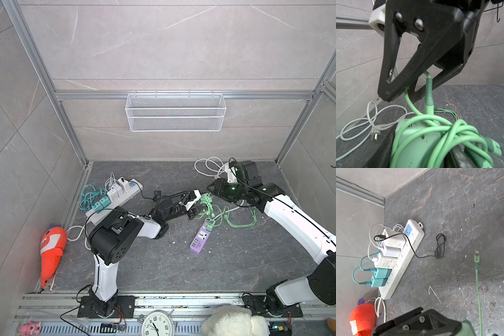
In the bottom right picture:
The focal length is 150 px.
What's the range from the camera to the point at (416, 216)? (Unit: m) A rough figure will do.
0.55 metres

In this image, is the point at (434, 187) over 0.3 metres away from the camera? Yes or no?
Yes

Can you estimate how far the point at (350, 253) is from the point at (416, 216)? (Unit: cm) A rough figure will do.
38 centimetres

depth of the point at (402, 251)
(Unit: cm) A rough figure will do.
53 centimetres

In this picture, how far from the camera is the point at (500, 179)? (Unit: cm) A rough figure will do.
30 centimetres

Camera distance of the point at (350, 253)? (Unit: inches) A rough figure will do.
30 inches

